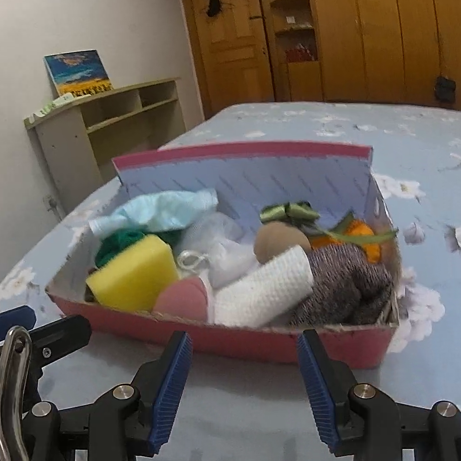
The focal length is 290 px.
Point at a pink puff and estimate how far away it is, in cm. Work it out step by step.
Location: (182, 300)
Edges: (162, 292), (208, 302)
Apparent span = √((208 - 162)² + (302 - 292)²) = 47 px
Physical span ≈ 3.4 cm
Depth = focal length × physical span / apparent span = 290 × 3.4 / 47 = 21.0 cm
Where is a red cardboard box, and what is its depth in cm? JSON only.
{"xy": [246, 347], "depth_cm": 17.7}
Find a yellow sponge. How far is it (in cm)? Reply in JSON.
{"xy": [134, 271], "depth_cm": 19.8}
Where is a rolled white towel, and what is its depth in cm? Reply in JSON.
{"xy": [264, 288], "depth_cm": 18.8}
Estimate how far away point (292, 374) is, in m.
0.18
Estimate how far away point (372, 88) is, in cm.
216.0
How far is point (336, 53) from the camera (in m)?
2.04
